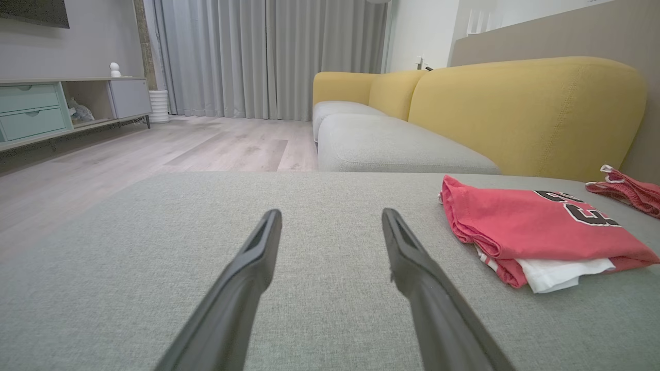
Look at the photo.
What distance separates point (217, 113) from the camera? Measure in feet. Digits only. 11.8
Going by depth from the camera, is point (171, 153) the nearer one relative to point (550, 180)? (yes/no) no
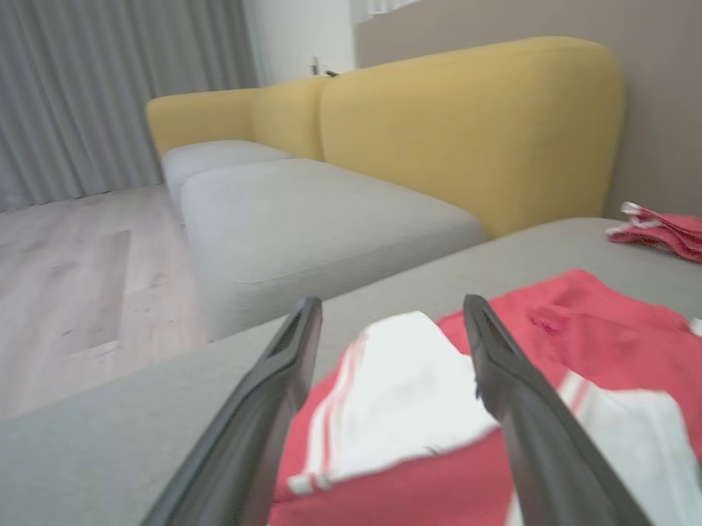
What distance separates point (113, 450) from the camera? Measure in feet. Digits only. 0.8
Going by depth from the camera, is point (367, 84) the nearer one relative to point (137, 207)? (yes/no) yes
